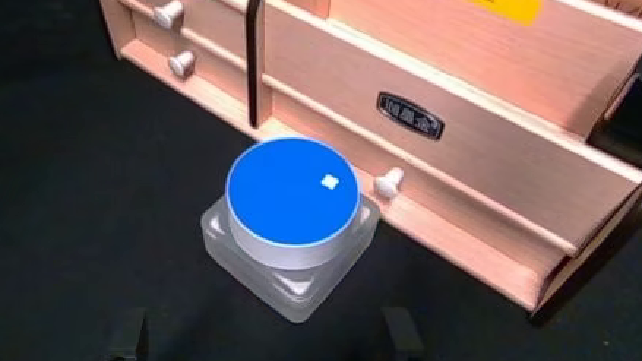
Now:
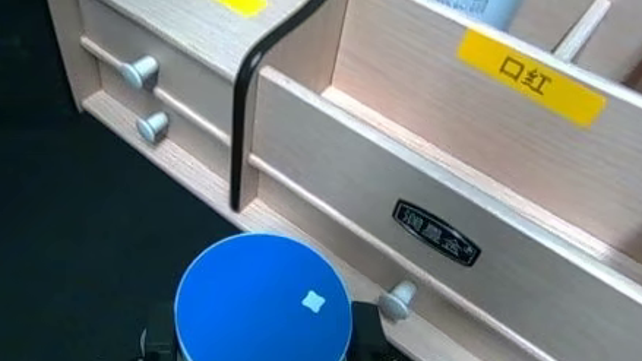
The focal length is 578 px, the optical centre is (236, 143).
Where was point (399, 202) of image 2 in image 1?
[381, 94]
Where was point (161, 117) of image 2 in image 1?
[188, 54]
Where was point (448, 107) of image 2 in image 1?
[423, 23]
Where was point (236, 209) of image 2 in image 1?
[254, 126]
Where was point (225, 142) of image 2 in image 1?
[242, 67]
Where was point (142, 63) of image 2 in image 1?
[170, 6]
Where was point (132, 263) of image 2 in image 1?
[171, 173]
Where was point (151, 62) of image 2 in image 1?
[177, 4]
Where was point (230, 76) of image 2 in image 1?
[241, 7]
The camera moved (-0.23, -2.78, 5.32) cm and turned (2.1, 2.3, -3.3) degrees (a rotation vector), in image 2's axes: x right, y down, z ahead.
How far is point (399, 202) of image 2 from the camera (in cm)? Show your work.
Match in image 1: (381, 94)
Lens distortion: small
Without the rotation = (381, 94) rotated by (-2.1, -2.3, 3.3) degrees = (358, 123)
Disparity in y = 123 - 202 = -79 px
Pixels from centre = 123 - 143 = -20 px
Depth = (focal length · move down - pixels from centre · move ahead) / disparity = (578 · (-2.78) - (-20) · 5.32) / (-79) = (-1606.84 - (-106.4)) / (-79) = -1500.44 / (-79) = 19.0 cm
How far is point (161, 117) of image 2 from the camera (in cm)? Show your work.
Match in image 1: (188, 54)
Lens distortion: small
Without the rotation = (188, 54) rotated by (-2.1, -2.3, 3.3) degrees = (169, 72)
Disparity in y = 72 - 117 = -45 px
Pixels from centre = 72 - 143 = -71 px
Depth = (focal length · move down - pixels from centre · move ahead) / disparity = (578 · (-2.78) - (-71) · 5.32) / (-45) = (-1606.84 - (-377.72)) / (-45) = -1229.12 / (-45) = 27.3 cm
